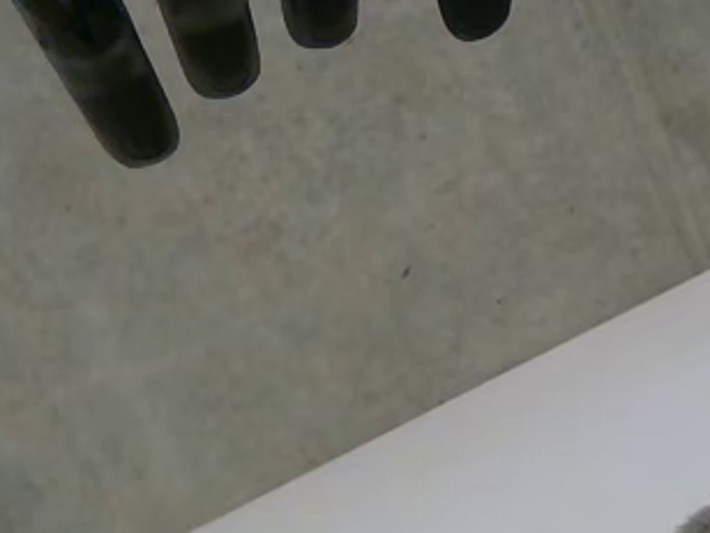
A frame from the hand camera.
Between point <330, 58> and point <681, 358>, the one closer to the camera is point <681, 358>.
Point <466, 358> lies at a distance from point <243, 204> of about 8 inches.
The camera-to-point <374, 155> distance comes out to 26 inches.
